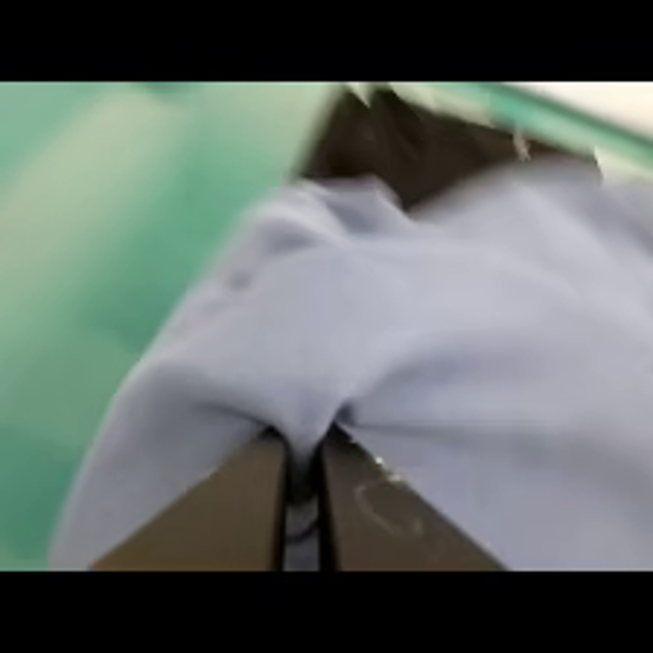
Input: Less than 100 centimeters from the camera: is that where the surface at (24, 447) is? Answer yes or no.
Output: yes
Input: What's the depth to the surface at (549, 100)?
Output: 111.6 centimeters
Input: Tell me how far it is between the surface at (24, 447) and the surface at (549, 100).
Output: 94.8 centimeters
